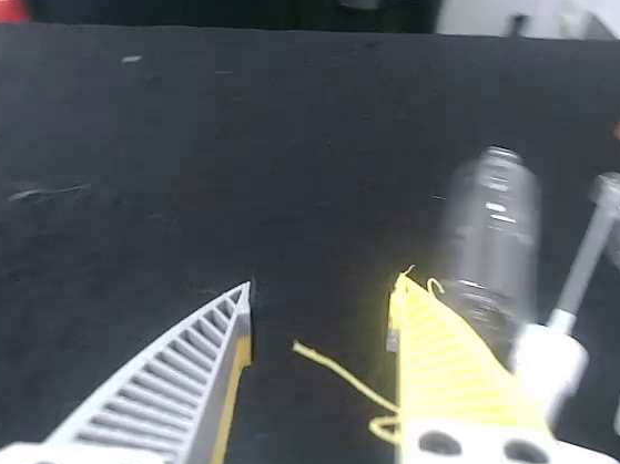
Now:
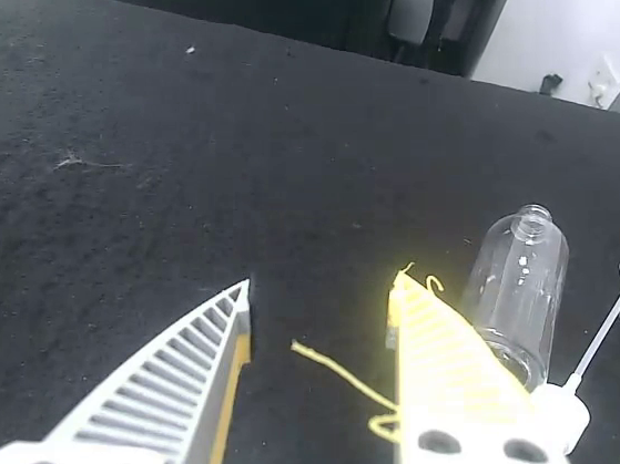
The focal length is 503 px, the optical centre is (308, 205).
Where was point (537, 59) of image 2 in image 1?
[495, 1]
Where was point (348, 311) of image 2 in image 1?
[330, 290]
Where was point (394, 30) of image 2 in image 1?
[345, 0]
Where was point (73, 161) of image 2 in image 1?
[30, 191]
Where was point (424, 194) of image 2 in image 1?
[390, 159]
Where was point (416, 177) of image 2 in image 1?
[380, 144]
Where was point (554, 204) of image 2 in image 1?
[521, 144]
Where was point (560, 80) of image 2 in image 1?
[524, 16]
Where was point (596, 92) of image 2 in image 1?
[562, 22]
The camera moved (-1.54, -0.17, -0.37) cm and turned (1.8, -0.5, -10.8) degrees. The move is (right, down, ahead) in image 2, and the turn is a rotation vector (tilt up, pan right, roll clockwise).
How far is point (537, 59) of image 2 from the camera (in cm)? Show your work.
Same point in image 1: (495, 1)
Lens distortion: small
With the camera's turn undone = (495, 1) rotated by (-1.8, 0.5, 10.8) degrees = (531, 57)
Parallax in x = 531 - 537 = -6 px, too small to triangulate
Estimated depth ≈ 158.6 cm
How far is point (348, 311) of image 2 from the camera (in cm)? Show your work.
Same point in image 1: (330, 290)
Lens distortion: small
With the camera's turn undone = (330, 290) rotated by (-1.8, 0.5, 10.8) degrees = (317, 309)
Parallax in x = 317 - 348 = -31 px
Pixels from centre = 317 - 308 = 9 px
Depth = (focal length * move right - pixels from centre * move ahead) / parallax = (503 * (-1.54) - 9 * (-0.37)) / (-31) = (-774.62 - (-3.33)) / (-31) = -771.29 / (-31) = 24.9 cm
